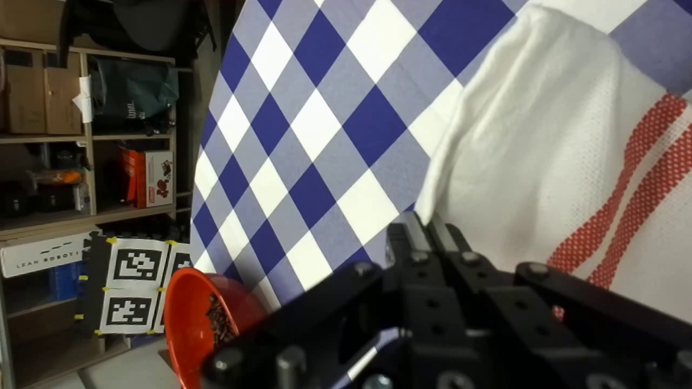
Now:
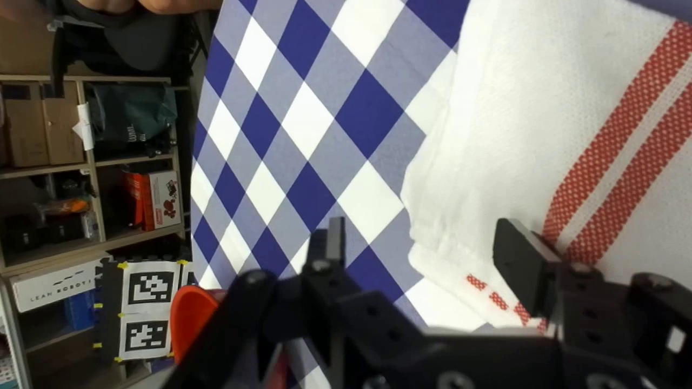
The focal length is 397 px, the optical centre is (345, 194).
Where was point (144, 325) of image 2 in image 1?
[127, 301]
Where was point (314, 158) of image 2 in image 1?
[319, 160]
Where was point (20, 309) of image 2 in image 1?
[6, 274]
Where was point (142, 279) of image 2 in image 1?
[130, 255]
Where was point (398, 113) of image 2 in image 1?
[401, 129]
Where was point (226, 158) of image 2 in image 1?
[233, 150]
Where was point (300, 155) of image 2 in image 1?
[305, 156]
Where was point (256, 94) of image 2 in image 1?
[269, 94]
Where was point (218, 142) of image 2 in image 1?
[227, 135]
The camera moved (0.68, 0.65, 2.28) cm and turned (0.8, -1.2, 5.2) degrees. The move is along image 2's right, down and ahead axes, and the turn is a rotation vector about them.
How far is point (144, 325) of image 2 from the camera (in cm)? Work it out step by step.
Same point in image 1: (127, 301)
Lens distortion: small
Without the rotation = (127, 301) rotated by (-0.8, 1.2, -5.2) degrees = (148, 325)
Shift in x = 148 - 144 = 4 px, too small to triangulate
Depth ≈ 188.4 cm
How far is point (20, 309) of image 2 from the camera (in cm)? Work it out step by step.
Same point in image 1: (6, 274)
Lens distortion: small
Without the rotation = (6, 274) rotated by (-0.8, 1.2, -5.2) degrees = (28, 308)
Shift in x = 28 - 20 = 8 px, too small to triangulate
Depth ≈ 153.0 cm
